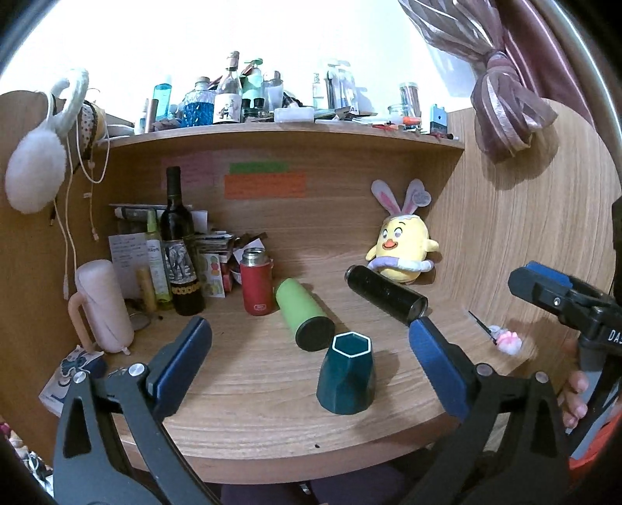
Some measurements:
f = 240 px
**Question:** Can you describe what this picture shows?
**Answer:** A gripper reaches toward a curved wooden desk holding flasks, a dark green cup, wine bottles and a plush toy, with more bottles on a shelf above.

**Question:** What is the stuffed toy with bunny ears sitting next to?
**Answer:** It is sitting next to a black cylindrical flask lying on its side.

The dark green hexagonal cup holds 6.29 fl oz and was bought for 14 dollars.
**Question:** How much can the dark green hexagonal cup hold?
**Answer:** 6.29 fl oz

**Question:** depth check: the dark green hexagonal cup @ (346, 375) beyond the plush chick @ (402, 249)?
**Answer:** No

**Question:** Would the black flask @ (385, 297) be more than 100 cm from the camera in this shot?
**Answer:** No

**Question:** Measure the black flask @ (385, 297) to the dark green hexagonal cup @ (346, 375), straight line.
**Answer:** 25 cm

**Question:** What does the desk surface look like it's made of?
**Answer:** Wood

